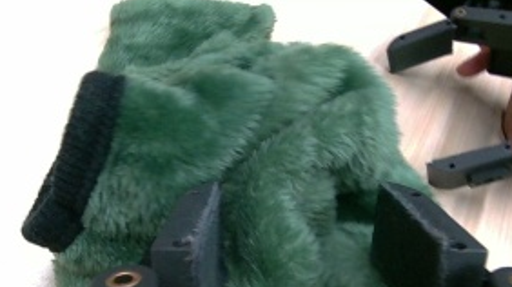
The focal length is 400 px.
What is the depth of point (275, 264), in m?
0.092
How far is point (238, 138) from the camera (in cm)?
10.4
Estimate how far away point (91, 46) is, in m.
0.182
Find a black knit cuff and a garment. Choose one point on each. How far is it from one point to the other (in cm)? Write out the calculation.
Black knit cuff: pixel (75, 162), depth ≈ 9.5 cm
Garment: pixel (280, 135), depth ≈ 10.7 cm
Difference in the image plane ≈ 5.0 cm
Depth difference = 10.7 − 9.5 = 1.2 cm
Distance = √(difference in the image plane² + depth difference²) = √(5.0² + 1.2²) = 5.1 cm
